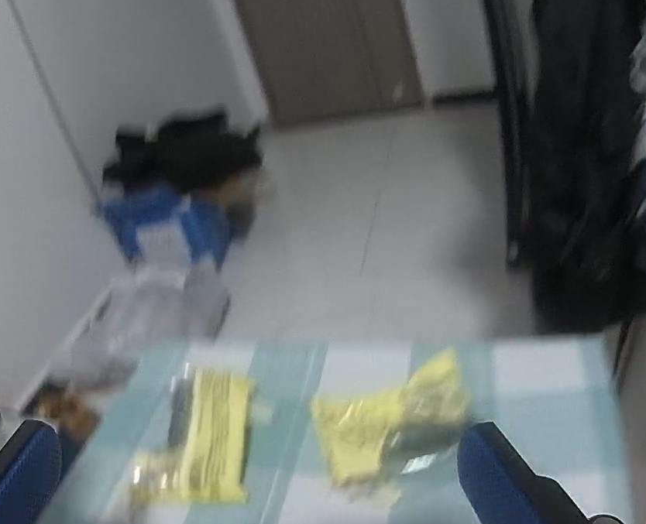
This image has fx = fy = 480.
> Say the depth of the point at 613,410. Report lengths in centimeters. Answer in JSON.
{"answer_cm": 28.1}
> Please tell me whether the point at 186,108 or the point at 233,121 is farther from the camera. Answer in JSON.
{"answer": "point at 233,121"}
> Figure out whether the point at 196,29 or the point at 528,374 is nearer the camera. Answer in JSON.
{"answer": "point at 528,374"}
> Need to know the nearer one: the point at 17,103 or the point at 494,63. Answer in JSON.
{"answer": "point at 494,63"}
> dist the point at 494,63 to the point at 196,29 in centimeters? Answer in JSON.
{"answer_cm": 155.8}
